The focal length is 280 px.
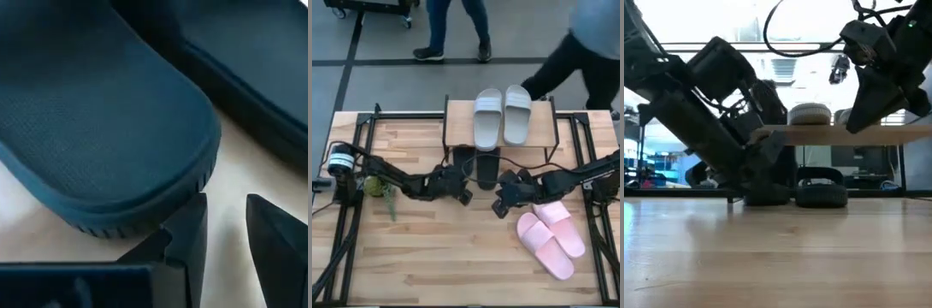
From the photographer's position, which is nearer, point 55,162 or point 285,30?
point 55,162

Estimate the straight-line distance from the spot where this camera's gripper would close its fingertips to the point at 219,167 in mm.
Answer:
43

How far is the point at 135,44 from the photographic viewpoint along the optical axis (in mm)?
146

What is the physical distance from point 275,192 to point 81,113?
0.336ft

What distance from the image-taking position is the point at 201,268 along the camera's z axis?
8.5 centimetres

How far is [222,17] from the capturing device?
158mm

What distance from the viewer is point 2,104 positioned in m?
0.12

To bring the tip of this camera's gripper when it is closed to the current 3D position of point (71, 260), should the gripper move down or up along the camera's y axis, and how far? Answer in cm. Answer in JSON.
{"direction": "down", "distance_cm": 2.4}

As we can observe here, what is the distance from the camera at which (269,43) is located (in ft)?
0.48

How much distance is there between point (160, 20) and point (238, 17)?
46 mm

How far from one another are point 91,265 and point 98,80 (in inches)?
4.26

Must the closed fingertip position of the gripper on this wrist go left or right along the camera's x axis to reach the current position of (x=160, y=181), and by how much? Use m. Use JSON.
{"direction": "left", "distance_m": 0.026}

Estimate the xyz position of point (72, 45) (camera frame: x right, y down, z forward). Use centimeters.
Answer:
(-3.9, -5.3, 14.5)

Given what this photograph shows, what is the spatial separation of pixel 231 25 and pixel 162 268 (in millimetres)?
153

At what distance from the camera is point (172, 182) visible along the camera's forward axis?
0.10 m

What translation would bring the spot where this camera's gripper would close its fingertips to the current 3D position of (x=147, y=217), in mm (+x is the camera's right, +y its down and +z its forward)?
(-31, 4, -1)

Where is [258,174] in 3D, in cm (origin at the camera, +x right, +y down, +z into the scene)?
(5.7, 1.1, 14.5)

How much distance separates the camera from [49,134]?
116 mm

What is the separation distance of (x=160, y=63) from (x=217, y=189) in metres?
0.07

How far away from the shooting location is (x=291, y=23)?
0.513 ft

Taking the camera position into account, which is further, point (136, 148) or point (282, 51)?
point (282, 51)

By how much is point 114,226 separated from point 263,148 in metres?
0.10

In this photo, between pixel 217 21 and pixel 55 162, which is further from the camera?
pixel 217 21

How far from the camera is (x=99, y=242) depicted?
0.410 ft

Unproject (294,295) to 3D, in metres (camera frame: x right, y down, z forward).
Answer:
(0.032, 0.033, 0.059)
